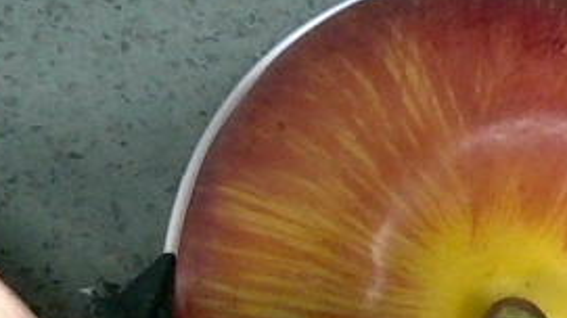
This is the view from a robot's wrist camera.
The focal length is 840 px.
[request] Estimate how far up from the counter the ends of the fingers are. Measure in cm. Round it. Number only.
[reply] 8
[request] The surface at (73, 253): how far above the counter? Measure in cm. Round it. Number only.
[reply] 0
